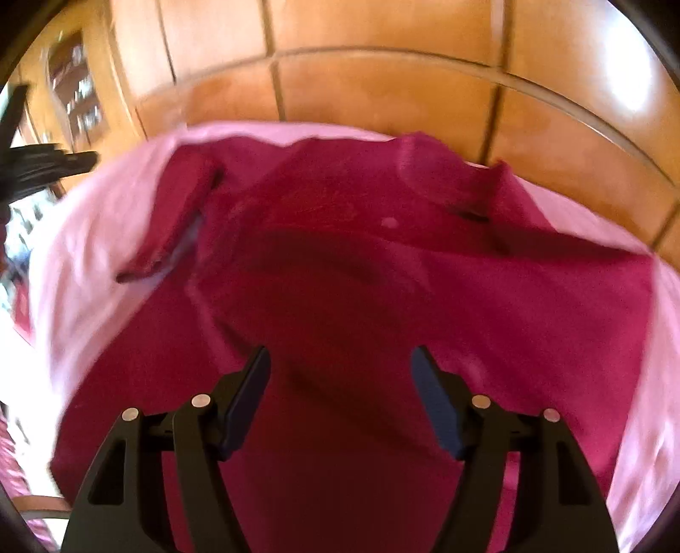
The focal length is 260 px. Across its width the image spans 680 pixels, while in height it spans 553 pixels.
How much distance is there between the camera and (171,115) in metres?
0.61

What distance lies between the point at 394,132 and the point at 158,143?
0.60 m

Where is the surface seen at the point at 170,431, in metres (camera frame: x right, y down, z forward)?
(-0.052, 0.047, 0.060)

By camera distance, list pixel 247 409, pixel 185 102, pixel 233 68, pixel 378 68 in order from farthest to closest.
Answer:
pixel 185 102 → pixel 233 68 → pixel 378 68 → pixel 247 409

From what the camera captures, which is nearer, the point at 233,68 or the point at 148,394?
the point at 148,394

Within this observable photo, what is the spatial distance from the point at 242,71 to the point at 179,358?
1.962 ft

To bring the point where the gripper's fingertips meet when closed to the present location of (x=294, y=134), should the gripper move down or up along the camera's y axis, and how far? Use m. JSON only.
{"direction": "up", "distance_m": 0.294}

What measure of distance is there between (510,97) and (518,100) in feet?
0.04

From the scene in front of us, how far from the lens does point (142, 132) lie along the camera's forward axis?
0.72 m

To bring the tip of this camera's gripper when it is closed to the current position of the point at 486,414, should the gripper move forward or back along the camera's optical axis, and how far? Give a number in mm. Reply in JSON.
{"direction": "back", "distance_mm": 66}

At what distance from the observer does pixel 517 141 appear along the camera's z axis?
30.0 centimetres

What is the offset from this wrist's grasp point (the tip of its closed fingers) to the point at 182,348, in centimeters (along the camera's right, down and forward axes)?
(-13.2, 2.1, 6.3)

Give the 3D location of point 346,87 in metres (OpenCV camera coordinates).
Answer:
(0.017, -0.354, 0.387)

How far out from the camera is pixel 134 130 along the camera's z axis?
70.9 centimetres

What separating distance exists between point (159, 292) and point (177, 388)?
0.11 metres

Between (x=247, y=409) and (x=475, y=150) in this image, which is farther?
(x=475, y=150)

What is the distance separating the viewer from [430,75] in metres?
0.30

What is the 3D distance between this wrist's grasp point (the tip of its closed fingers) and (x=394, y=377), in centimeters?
5.2

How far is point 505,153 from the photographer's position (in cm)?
32.8

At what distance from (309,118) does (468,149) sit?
32.2 cm

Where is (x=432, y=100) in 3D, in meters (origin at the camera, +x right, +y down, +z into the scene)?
(0.155, -0.294, 0.333)

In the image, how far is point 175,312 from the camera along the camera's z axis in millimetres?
215

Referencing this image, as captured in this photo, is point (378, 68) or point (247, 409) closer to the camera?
point (247, 409)

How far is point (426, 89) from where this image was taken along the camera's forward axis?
1.059 feet

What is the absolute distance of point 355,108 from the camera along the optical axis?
413 millimetres

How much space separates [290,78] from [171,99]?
0.47 meters

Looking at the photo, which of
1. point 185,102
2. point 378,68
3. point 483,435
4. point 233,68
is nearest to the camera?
point 483,435
